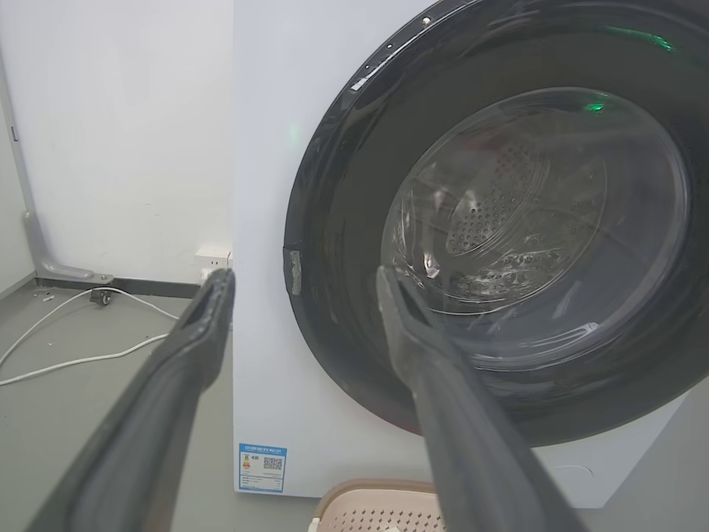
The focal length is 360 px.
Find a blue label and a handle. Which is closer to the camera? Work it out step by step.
Blue label: pixel (262, 460), depth ≈ 52.9 cm
Handle: pixel (498, 493), depth ≈ 4.7 cm
Comparison: 4.7 < 52.9
Answer: handle
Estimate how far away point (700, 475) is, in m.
0.639
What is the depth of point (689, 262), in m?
0.346
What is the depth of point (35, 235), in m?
1.008
